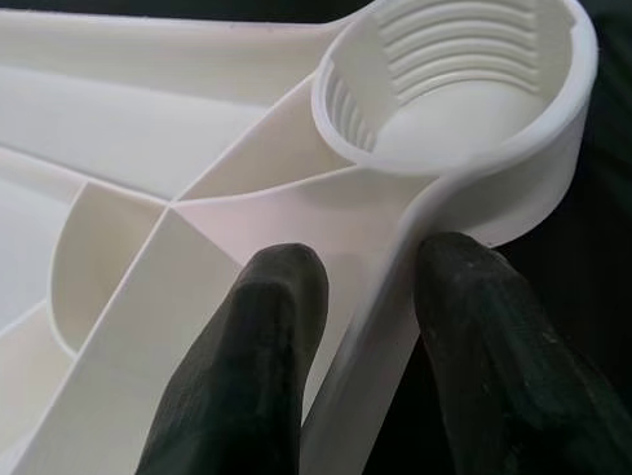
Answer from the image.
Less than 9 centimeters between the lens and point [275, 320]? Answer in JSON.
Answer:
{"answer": true}
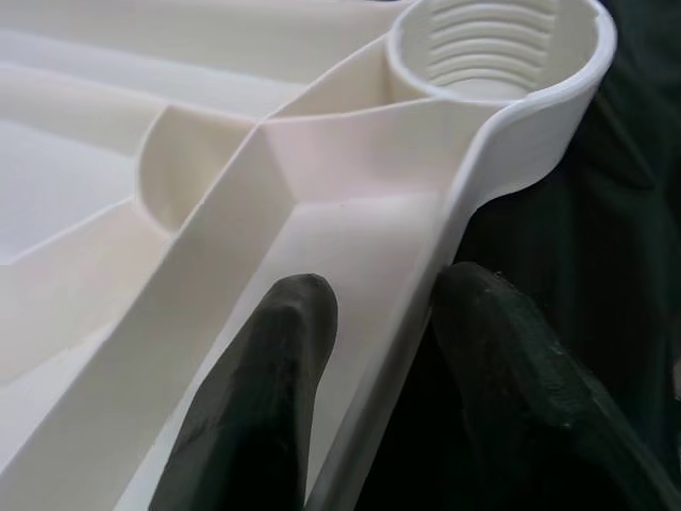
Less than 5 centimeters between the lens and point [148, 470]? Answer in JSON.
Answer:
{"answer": false}
